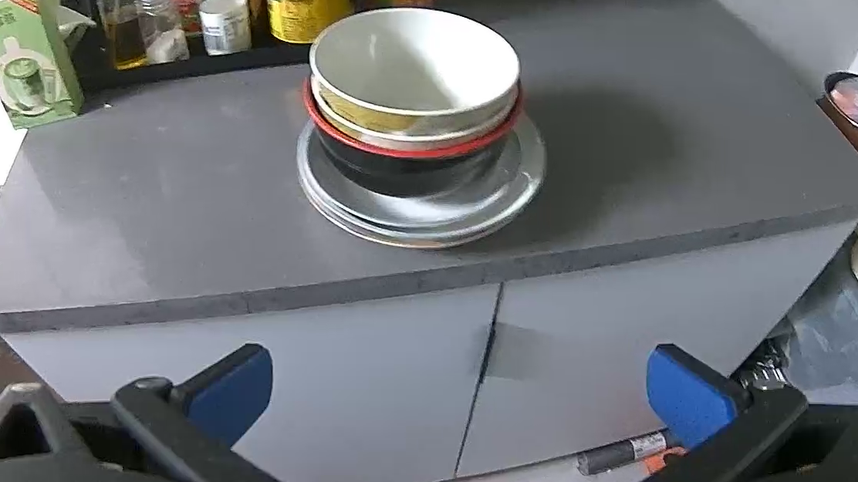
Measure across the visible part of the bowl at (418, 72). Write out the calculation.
Actual size ≈ 15.7 cm
Edges: (313, 72), (518, 72)
Size in the image = 518 - 313 = 205 px
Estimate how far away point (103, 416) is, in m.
0.079
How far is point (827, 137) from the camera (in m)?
0.646
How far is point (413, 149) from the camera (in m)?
0.391
